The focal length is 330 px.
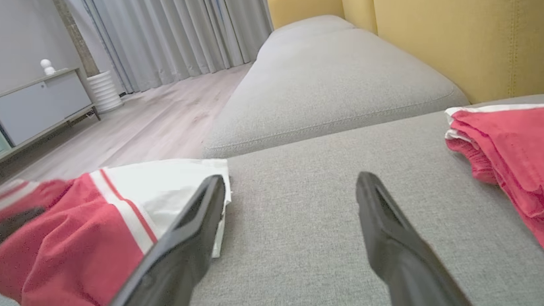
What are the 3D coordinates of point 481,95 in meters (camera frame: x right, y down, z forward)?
(0.396, -0.108, 0.597)

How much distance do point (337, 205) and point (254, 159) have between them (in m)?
0.182

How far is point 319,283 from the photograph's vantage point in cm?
22.6

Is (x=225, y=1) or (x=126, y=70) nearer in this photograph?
(x=225, y=1)

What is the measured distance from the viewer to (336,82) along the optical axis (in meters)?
0.732

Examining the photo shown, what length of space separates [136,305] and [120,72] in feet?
14.247

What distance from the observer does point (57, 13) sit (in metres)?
3.199

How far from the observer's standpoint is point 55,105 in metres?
2.555

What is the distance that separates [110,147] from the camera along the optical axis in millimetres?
2159

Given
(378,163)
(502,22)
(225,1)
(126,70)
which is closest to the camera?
(378,163)

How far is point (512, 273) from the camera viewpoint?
19.3cm

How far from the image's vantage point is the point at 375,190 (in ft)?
0.328

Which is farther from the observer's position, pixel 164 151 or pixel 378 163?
pixel 164 151

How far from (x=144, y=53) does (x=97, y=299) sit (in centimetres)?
403.1

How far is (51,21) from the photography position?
312.2cm

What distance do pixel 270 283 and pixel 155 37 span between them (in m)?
3.984

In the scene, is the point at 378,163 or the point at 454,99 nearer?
the point at 378,163

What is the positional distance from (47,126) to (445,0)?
2692mm

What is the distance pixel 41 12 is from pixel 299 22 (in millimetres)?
2417

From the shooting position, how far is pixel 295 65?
99.8cm

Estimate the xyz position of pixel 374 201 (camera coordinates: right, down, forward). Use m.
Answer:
(0.030, 0.014, 0.095)

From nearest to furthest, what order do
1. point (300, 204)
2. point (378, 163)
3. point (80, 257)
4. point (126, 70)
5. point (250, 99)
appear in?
point (80, 257)
point (300, 204)
point (378, 163)
point (250, 99)
point (126, 70)

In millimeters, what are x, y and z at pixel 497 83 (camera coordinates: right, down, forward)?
(399, -124, 556)
